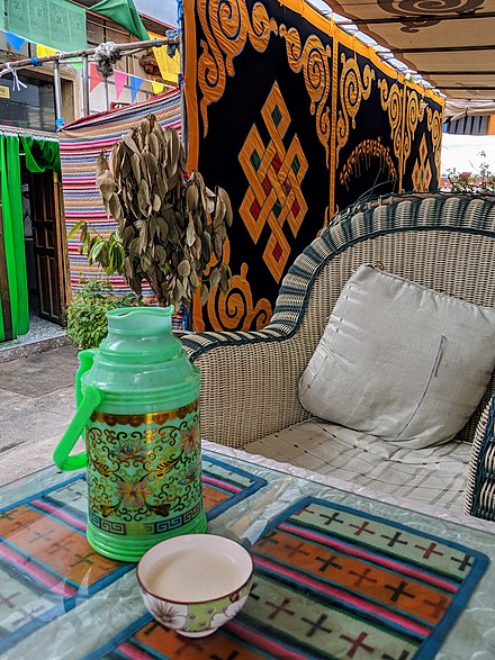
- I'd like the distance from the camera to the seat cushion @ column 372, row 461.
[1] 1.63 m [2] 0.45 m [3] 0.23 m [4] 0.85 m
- [1] 1.63 m
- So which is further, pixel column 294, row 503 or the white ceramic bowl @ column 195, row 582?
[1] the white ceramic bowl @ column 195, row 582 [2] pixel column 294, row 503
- [2] pixel column 294, row 503
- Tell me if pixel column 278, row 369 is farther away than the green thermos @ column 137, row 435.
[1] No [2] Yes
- [2] Yes
